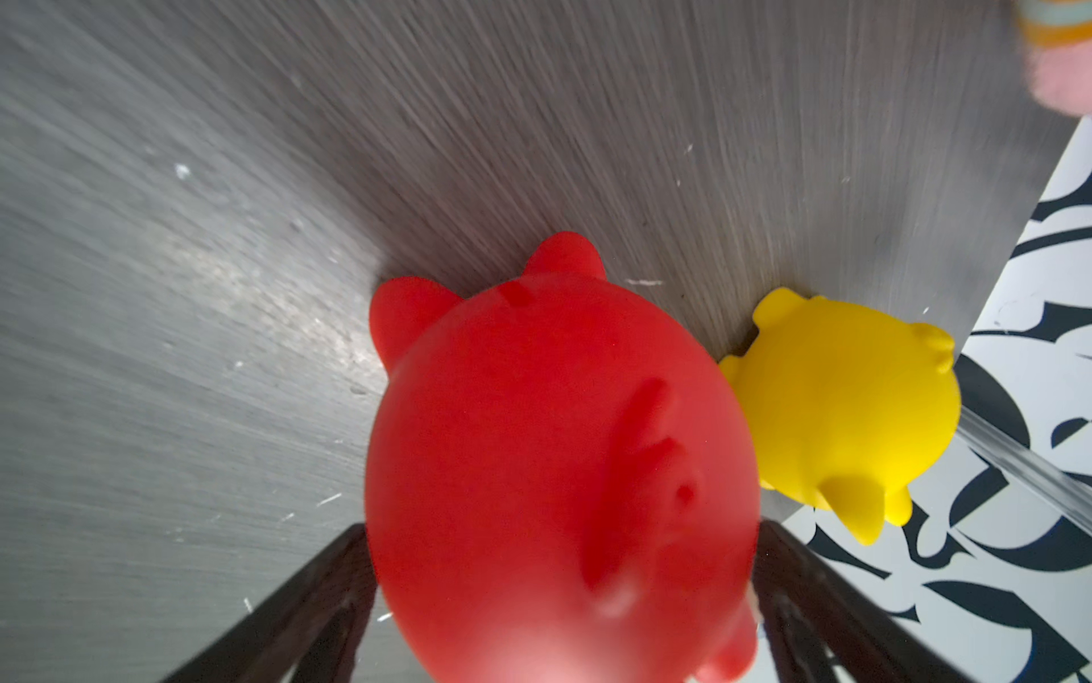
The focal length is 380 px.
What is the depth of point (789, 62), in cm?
14.5
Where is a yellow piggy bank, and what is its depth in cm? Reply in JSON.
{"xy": [843, 378], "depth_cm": 18.8}
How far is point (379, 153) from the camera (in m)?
0.106
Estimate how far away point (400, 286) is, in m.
0.120
